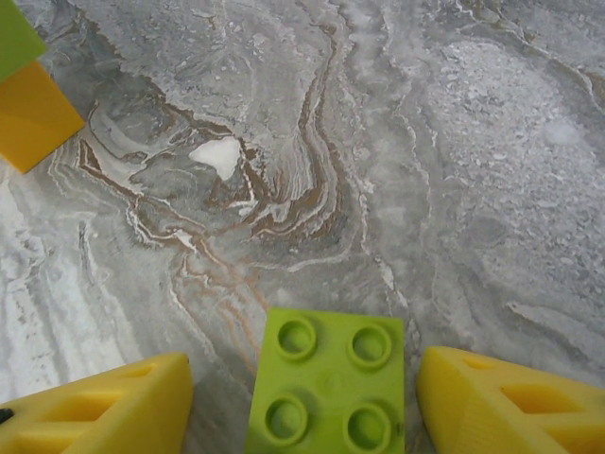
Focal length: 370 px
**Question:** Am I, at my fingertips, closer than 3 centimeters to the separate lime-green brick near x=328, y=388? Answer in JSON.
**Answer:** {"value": true}

